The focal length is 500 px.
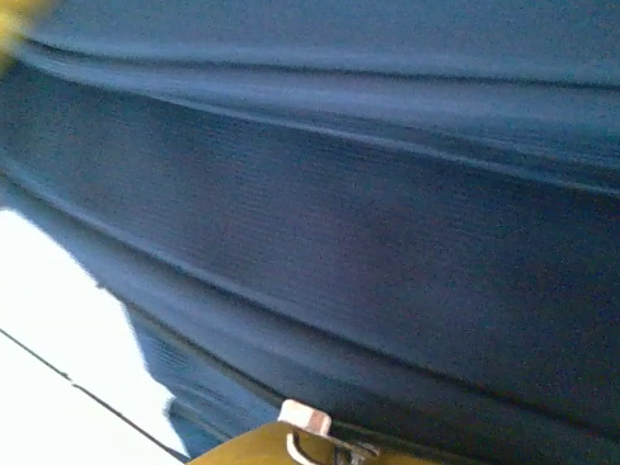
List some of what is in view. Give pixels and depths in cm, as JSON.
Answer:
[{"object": "backpack", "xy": [435, 193], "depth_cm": 6.6}]

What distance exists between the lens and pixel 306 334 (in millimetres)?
75

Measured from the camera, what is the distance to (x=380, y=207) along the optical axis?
0.229ft

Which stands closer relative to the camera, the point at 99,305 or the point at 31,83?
the point at 31,83

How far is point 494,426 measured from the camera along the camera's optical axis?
63mm

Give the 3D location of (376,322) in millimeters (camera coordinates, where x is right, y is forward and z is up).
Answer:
(9, 70, -13)

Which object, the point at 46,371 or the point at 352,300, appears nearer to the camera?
the point at 352,300

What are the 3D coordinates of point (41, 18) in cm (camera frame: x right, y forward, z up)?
(-4.9, 9.5, 3.9)

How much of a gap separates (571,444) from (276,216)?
5.1 centimetres

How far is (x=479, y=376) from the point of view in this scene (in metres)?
0.064

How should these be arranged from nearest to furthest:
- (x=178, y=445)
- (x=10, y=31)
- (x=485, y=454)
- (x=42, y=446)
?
(x=485, y=454)
(x=10, y=31)
(x=178, y=445)
(x=42, y=446)

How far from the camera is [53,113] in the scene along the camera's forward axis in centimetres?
10.2

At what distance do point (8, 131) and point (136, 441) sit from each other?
0.595 ft

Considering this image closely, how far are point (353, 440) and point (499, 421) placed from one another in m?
0.022

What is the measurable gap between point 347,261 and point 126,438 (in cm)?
21.6

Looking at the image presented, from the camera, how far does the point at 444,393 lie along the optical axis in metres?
0.066

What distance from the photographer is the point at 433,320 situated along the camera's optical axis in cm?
6.6

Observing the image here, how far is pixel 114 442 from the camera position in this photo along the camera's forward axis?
9.65 inches
